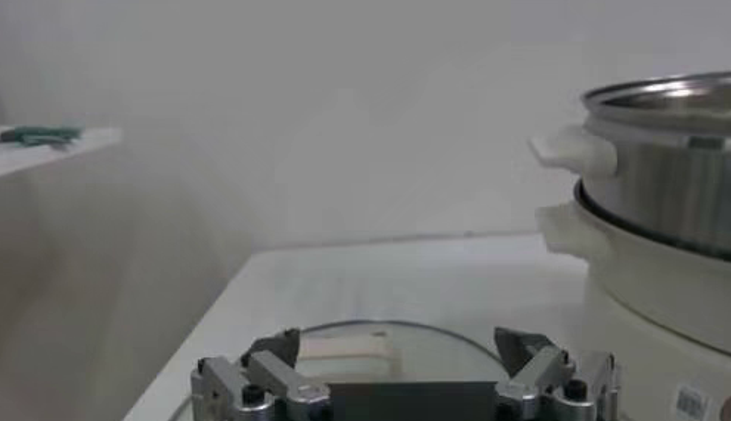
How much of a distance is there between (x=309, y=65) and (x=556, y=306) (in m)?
0.432

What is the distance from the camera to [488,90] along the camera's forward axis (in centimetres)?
64.8

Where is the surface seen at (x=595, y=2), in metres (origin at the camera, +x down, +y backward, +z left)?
(-0.260, -0.604, -0.288)

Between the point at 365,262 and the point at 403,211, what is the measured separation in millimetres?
102

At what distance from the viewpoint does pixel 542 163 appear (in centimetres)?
32.1

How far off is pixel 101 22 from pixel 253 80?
8.59 inches

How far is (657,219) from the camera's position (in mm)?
272

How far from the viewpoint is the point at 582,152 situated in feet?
1.013

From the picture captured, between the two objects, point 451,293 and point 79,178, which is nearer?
point 451,293

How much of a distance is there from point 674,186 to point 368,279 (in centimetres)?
39.8

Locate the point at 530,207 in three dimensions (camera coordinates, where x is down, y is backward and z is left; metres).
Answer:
(-0.004, -0.692, -0.237)

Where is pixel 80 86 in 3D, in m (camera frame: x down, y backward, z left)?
(-0.175, -0.692, 0.403)

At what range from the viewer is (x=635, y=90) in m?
0.413

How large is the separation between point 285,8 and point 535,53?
1.083 feet

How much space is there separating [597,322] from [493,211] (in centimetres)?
36.1

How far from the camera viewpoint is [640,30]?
0.610 m

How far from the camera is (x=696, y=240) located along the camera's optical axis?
25.2cm

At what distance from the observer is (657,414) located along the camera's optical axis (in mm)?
295

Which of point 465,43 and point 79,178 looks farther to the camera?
point 79,178

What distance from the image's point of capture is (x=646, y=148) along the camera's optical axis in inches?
10.69

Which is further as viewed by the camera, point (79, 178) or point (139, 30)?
point (79, 178)

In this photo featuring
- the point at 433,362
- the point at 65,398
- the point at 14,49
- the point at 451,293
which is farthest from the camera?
the point at 65,398

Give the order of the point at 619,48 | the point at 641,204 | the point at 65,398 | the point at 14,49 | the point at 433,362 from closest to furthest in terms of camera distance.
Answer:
1. the point at 641,204
2. the point at 433,362
3. the point at 619,48
4. the point at 14,49
5. the point at 65,398
